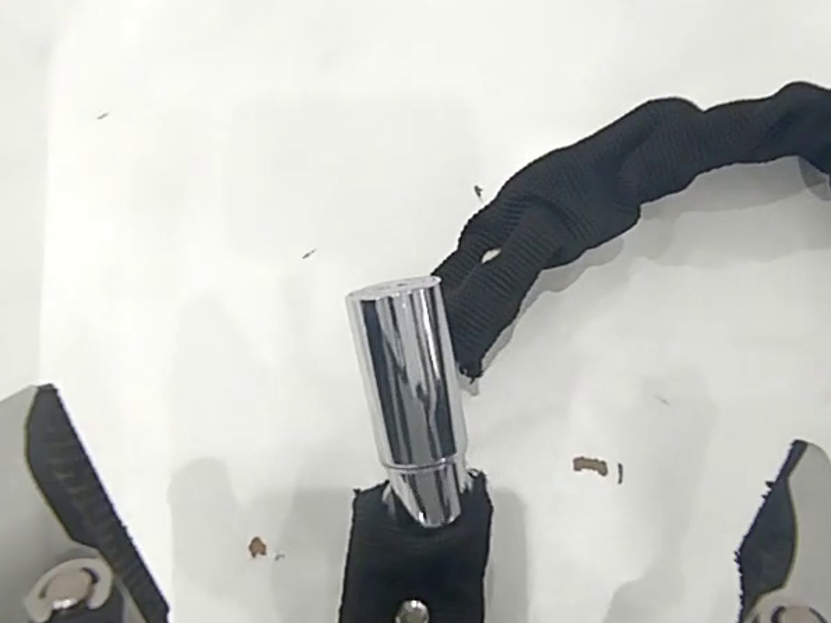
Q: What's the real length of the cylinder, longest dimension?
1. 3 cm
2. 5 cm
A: 2
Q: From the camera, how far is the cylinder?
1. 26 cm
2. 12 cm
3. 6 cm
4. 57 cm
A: 2
